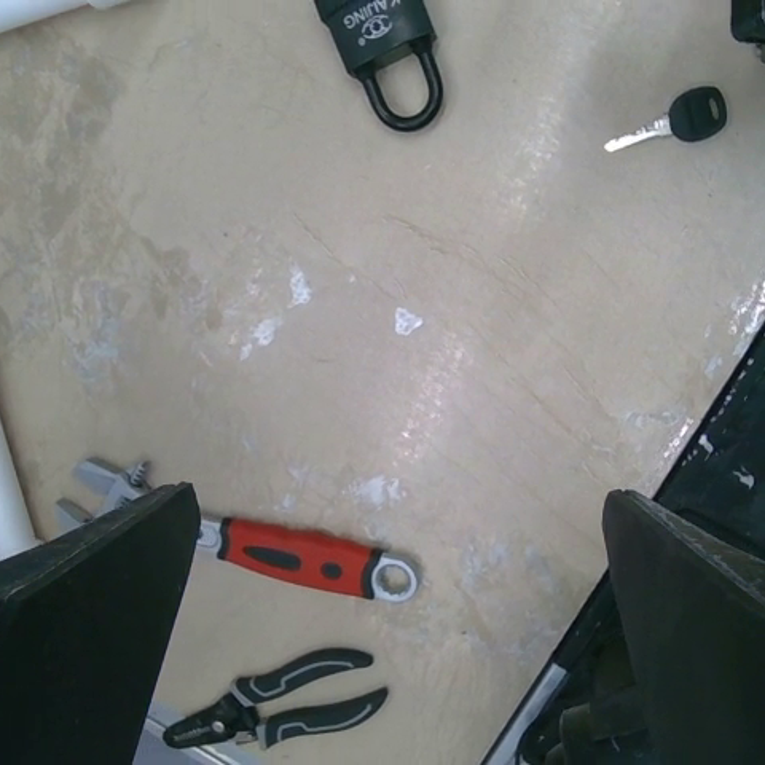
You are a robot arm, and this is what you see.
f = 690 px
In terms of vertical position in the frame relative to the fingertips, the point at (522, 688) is further down.
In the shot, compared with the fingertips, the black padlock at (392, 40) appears higher.
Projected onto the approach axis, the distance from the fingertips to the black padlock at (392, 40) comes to 30 centimeters.
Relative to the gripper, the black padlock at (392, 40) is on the left.
